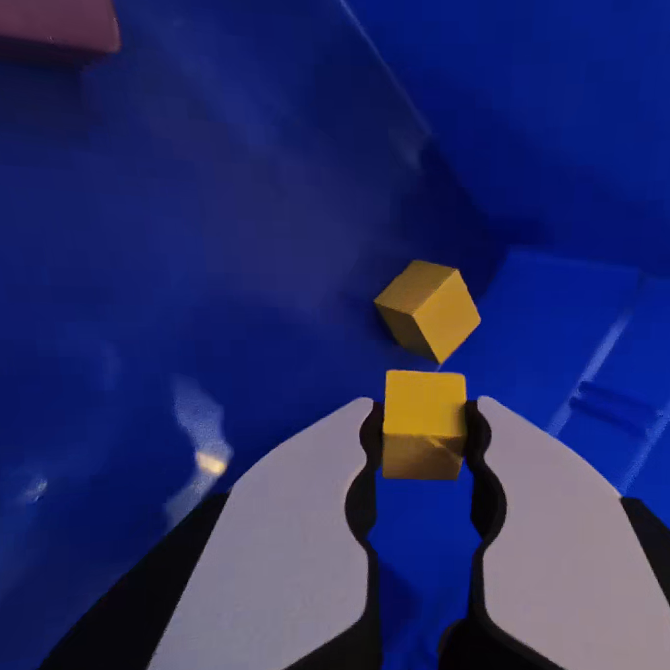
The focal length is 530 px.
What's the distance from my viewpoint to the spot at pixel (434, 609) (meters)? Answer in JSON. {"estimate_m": 0.141}
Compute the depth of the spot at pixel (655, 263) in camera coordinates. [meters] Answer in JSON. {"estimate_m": 0.146}
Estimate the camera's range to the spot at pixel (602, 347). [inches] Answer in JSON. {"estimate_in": 5.9}
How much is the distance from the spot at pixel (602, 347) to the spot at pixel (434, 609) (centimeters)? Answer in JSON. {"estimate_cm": 9.3}
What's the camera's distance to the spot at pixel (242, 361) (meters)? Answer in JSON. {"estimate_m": 0.148}
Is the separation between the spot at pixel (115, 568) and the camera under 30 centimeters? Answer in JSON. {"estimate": true}
